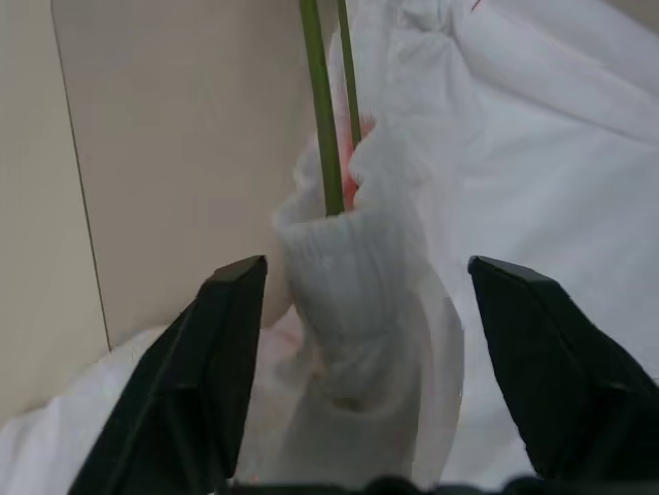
Of the spot at pixel (75,158) and the spot at pixel (538,325), the shallower in depth is the spot at pixel (538,325).
Along the camera's viewing axis, the spot at pixel (472,113) is 0.207 metres out.
The distance of the spot at pixel (472,113) from the spot at pixel (75,158) is about 0.235 metres.
Seen from the camera, the spot at pixel (46,474) lies at a depth of 0.203 metres.
From the lens, the spot at pixel (427,21) is about 0.217 metres away.
The spot at pixel (506,81) lies at roughly 0.207 metres from the camera.
